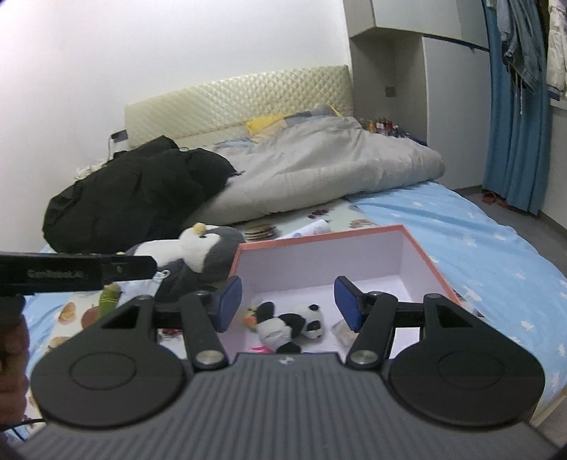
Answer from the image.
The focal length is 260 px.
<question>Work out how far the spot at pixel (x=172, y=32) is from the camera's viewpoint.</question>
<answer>In this image, the depth of the spot at pixel (x=172, y=32) is roughly 154.8 centimetres.</answer>
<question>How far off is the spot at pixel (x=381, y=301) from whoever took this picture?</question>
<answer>The spot at pixel (x=381, y=301) has a depth from the camera of 8.7 centimetres.</answer>
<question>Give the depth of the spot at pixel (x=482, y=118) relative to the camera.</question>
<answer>The distance between the camera and the spot at pixel (x=482, y=118) comes out to 159.4 centimetres.</answer>
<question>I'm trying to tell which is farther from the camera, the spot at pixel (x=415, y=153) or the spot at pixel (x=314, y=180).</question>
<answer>Of the spot at pixel (x=415, y=153) and the spot at pixel (x=314, y=180), the camera is farther from the spot at pixel (x=415, y=153).</answer>
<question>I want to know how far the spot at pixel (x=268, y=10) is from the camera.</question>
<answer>The camera is separated from the spot at pixel (x=268, y=10) by 156.9 centimetres.</answer>
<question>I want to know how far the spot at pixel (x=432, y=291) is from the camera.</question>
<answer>The spot at pixel (x=432, y=291) appears at a camera distance of 34.1 centimetres.</answer>
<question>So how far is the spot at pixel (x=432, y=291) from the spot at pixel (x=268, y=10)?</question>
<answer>Measured in 3D, the distance from the spot at pixel (x=432, y=291) to the spot at pixel (x=268, y=10) is 215.7 centimetres.</answer>
